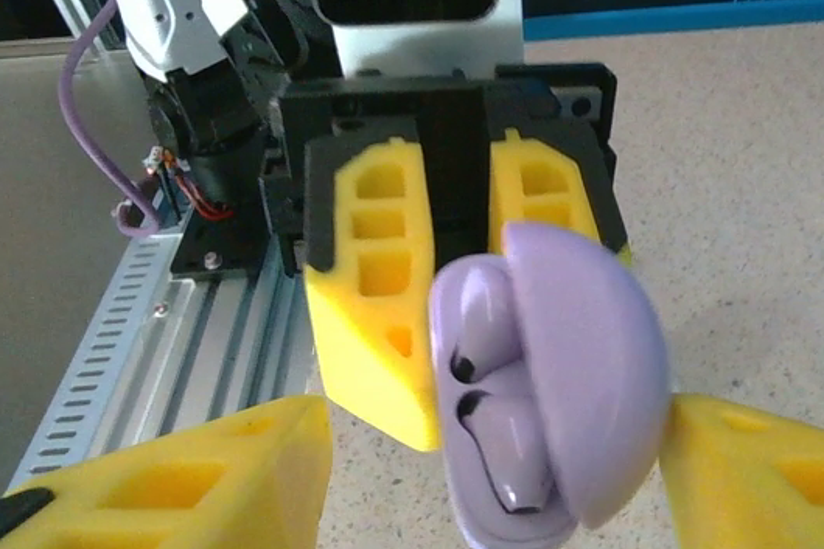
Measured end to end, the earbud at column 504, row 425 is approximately 1.7 centimeters.
